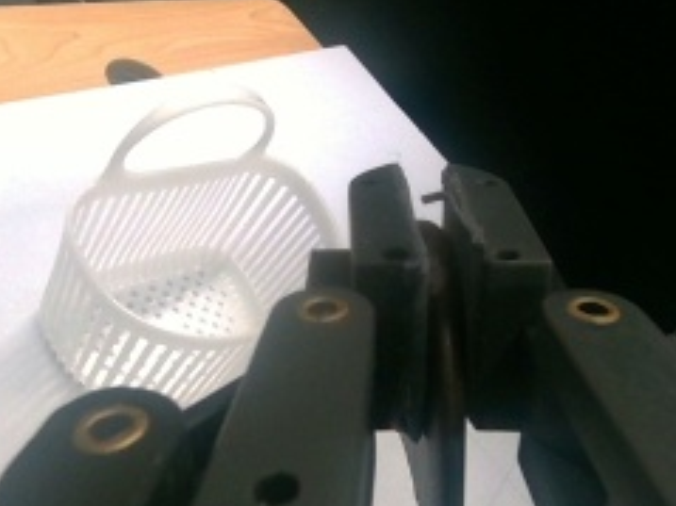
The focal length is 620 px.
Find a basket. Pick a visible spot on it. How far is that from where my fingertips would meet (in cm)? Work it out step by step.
Where the fingertips would meet: pixel (409, 250), depth ≈ 10.8 cm
Basket: pixel (193, 238), depth ≈ 36.3 cm
Ahead = object depth − fingertip depth = 36.3 − 10.8 = 25.5 cm
Right of the fingertips ≈ -11.6 cm
Down from the fingertips ≈ -1.8 cm
Distance = √(ahead² + right² + down²) = √(25.5² + (-11.6)² + (-1.8)²) = 28.1 cm
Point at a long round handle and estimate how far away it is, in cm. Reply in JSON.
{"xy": [213, 97], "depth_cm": 26.0}
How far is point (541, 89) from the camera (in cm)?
114.8
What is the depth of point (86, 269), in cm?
24.0
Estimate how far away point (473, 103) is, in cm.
120.7
